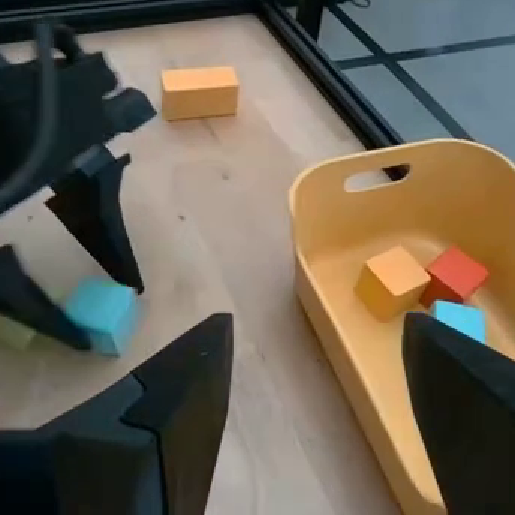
If this photo were rotated 180 degrees, would the red cube at x=455, y=273 end up left of centre? Yes.
If an object at the centre and the red cube at x=455, y=273 were listed from left to right, would the red cube at x=455, y=273 be listed before or after the centre object? After.
I want to add a text label beside the orange cube at x=392, y=277 on its side away from the gripper. Should it go to the right or left of the orange cube at x=392, y=277? Right.
With the least rotation, the arm should get the orange cube at x=392, y=277 off the edge of the image. Should the camera yaw right or left? Left.
